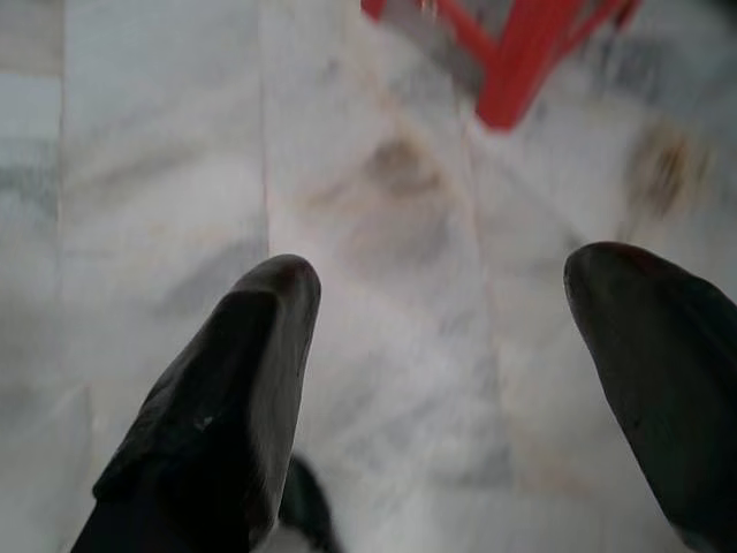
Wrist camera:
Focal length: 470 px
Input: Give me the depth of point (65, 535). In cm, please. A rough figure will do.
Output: 62 centimeters
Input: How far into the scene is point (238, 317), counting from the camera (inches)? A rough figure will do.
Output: 3 inches
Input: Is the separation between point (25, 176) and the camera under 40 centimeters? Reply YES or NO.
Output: NO
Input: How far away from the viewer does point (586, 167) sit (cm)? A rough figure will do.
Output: 79 centimeters
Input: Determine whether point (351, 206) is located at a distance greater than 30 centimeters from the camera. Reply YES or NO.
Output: YES
